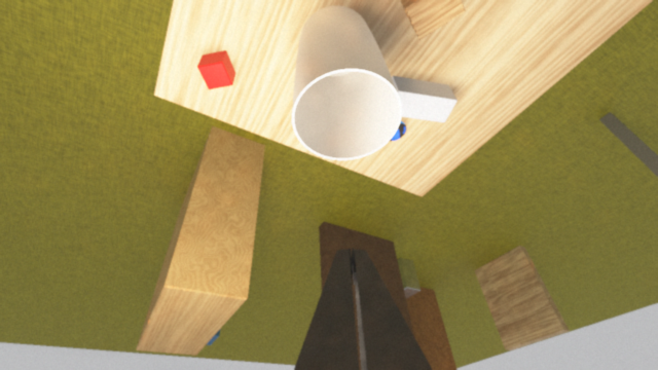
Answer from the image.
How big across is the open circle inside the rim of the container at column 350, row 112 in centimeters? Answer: 12 cm.
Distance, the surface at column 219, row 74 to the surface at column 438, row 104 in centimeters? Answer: 36 cm.
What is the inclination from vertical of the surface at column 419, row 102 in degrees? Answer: 90 deg.
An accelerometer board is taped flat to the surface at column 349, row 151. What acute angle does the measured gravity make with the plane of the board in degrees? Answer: 0 deg.
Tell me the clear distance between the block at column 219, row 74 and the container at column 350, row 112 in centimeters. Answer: 11 cm.
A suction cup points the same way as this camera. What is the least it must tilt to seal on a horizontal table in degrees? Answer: 48 deg.
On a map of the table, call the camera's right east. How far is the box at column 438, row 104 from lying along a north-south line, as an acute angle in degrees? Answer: 75 deg.
